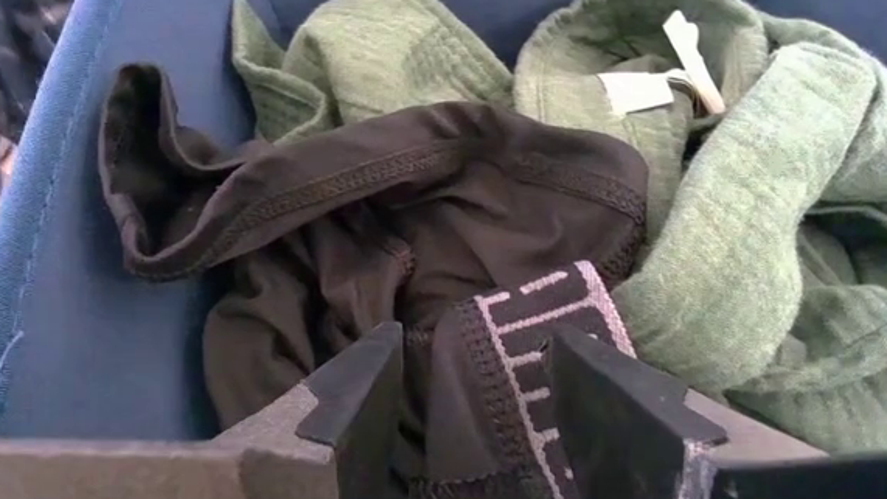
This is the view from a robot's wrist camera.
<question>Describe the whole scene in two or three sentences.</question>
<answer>A gripper with two dark-tipped jaws reaches into a blue bin holding crumpled clothing. A dark brown or black garment with a patterned band lies in front, and heathered green fabric with white tags is bunched up behind it and to the right.</answer>
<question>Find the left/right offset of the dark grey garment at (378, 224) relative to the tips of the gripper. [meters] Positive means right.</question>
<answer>-0.02</answer>
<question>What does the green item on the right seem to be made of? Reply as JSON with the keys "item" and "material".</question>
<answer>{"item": "green item", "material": "soft knit fabric"}</answer>
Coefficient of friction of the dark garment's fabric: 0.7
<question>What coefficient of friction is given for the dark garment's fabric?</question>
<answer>0.7</answer>
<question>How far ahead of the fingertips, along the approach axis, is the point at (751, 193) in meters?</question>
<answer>0.03</answer>
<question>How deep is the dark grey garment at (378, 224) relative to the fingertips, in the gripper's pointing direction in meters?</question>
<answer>0.05</answer>
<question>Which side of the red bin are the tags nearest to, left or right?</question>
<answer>The bin is blue, not red, and the tags are nearer its right side.</answer>
